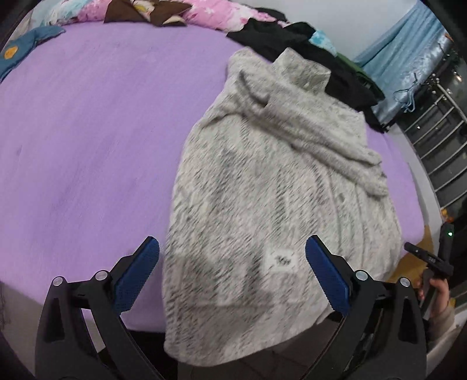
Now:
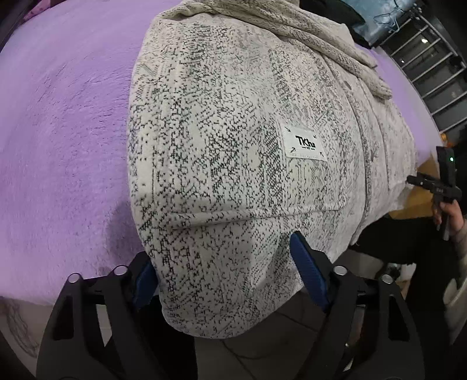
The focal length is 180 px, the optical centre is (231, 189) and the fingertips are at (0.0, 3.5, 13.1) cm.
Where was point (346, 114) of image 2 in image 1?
[329, 230]
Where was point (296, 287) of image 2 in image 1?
[257, 347]
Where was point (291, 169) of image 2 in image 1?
[266, 279]
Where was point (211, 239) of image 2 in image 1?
[205, 313]
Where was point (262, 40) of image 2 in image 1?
[276, 159]
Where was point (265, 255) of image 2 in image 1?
[237, 325]
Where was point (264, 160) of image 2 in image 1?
[248, 274]
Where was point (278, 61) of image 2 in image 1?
[284, 182]
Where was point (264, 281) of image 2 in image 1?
[233, 340]
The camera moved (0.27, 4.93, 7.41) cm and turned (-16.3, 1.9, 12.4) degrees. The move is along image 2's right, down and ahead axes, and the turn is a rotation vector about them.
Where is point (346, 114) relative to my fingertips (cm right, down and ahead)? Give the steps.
Match in image 1: (329, 230)
Lens distortion: too large to triangulate
Depth ≈ 16.4 cm
Right of the camera ≈ 13.5 cm
Down from the camera ≈ -8.7 cm
Offset = (right, down, depth) - fingertips = (13.5, -8.7, 16.4) - (0.0, 3.5, 13.1) = (13.5, -12.2, 3.3) cm
Between the fingers? no
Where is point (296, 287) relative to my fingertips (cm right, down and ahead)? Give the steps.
Match in image 1: (257, 347)
Lens distortion: too large to triangulate
Depth ≈ 13.0 cm
Right of the camera ≈ 5.6 cm
Down from the camera ≈ 8.4 cm
Offset = (right, down, depth) - fingertips = (5.6, 8.4, 13.0) - (0.0, 3.5, 13.1) = (5.6, 4.9, -0.1) cm
Between the fingers? no
